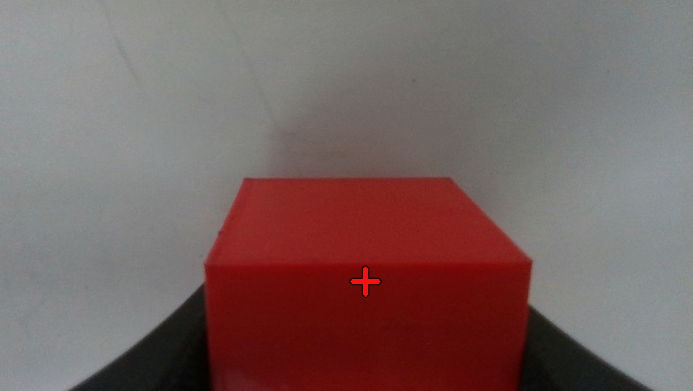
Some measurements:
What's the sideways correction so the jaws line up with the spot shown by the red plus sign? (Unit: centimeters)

right by 0.1 centimeters

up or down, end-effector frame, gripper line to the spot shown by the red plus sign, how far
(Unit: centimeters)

up by 3.0 centimeters

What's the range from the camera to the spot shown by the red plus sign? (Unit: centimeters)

~7.9 centimeters

